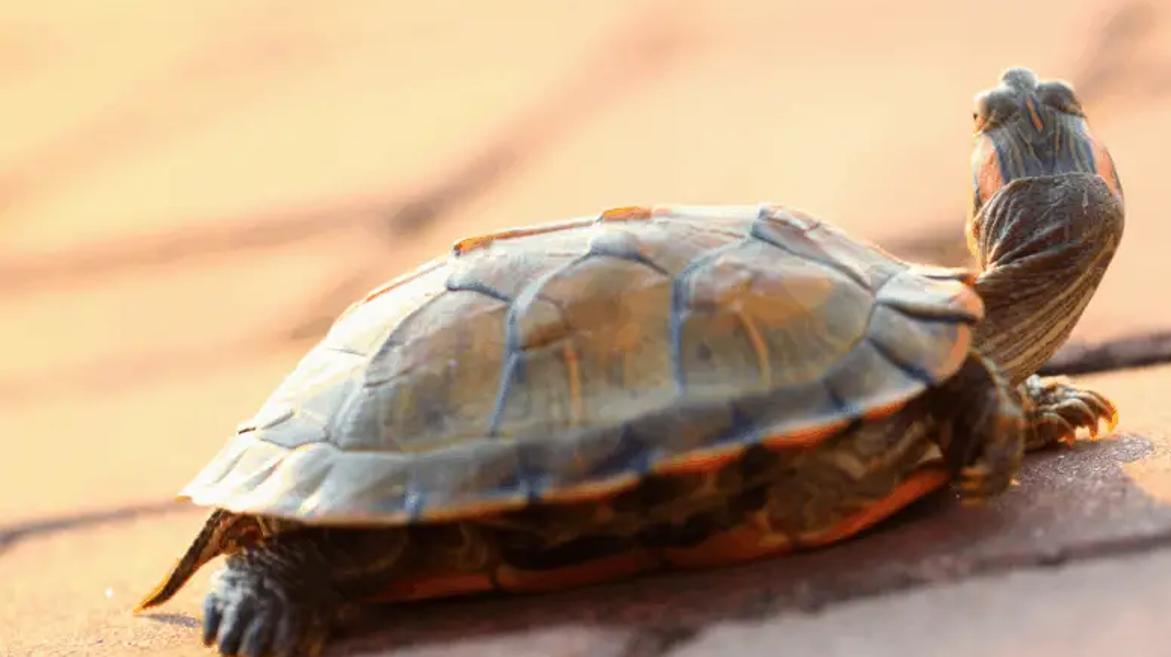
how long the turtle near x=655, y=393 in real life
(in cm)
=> 14.9
